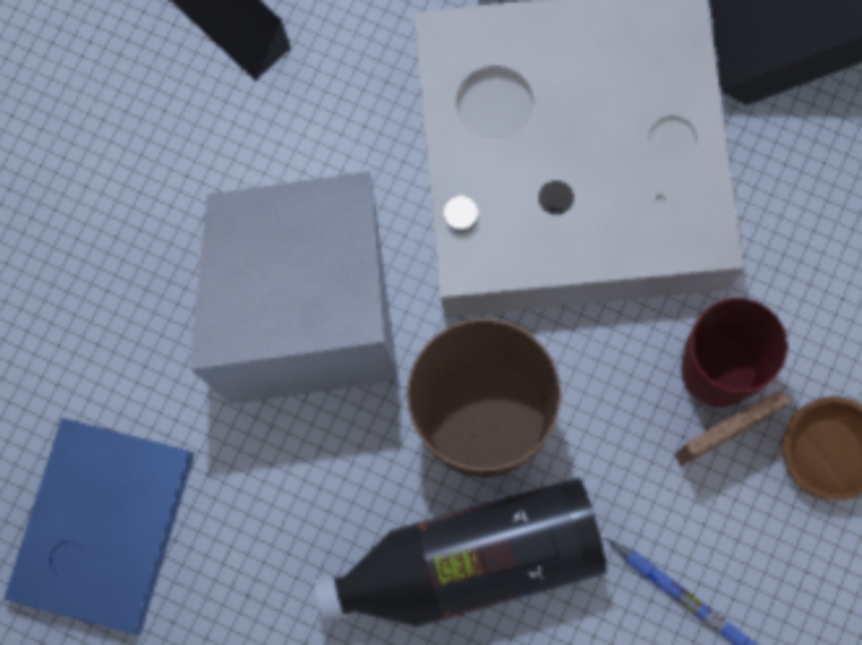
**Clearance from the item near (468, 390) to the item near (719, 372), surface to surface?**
0.09 m

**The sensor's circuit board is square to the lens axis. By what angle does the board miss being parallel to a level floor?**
15°

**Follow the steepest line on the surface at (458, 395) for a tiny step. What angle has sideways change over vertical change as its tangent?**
90°

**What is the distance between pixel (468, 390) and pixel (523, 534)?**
0.13 m

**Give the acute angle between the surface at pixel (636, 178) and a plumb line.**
90°

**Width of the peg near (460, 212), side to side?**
0.02 m

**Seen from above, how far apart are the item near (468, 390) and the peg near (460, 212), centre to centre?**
0.13 m

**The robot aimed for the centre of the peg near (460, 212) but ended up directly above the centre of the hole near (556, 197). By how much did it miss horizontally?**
0.07 m

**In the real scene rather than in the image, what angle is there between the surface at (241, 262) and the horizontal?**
37°

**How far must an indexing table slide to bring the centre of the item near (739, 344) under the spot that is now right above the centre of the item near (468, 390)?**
0.17 m

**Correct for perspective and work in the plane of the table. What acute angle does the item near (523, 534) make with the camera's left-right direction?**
15°

